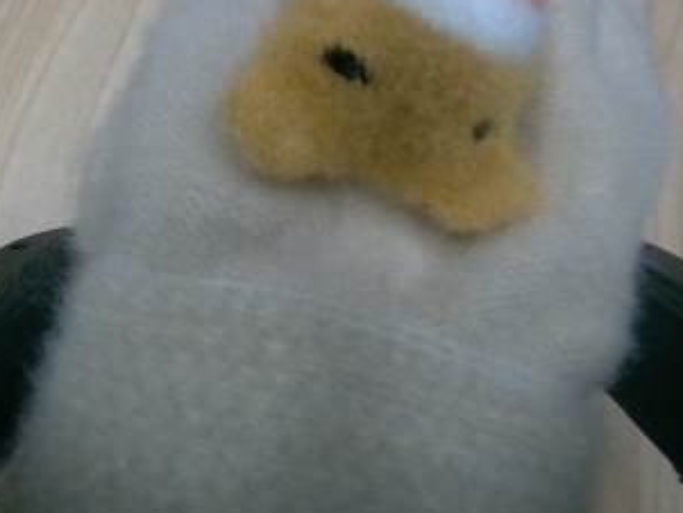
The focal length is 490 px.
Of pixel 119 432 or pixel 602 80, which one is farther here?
pixel 602 80

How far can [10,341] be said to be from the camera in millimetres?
60

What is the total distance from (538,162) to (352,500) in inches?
1.77

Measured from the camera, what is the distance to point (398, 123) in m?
0.061

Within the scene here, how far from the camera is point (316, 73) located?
0.196 ft

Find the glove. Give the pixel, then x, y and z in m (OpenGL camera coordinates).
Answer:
(350, 323), at (0.001, -0.007, -0.052)

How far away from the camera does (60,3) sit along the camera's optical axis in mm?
114

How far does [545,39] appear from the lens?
66 millimetres

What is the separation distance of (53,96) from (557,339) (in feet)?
0.369

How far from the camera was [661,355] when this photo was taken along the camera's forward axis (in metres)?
0.072

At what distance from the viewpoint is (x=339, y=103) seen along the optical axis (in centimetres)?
6.0

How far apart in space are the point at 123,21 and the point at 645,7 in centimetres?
12.7

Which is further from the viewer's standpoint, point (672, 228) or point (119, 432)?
point (672, 228)

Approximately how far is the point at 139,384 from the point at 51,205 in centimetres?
7.0

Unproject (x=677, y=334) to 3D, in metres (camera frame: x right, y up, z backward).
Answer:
(0.044, -0.010, -0.070)

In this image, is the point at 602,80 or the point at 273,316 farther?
the point at 602,80

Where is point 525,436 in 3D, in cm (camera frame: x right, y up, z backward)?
(1.9, -1.9, -5.3)

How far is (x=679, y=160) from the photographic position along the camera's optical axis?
11.6cm
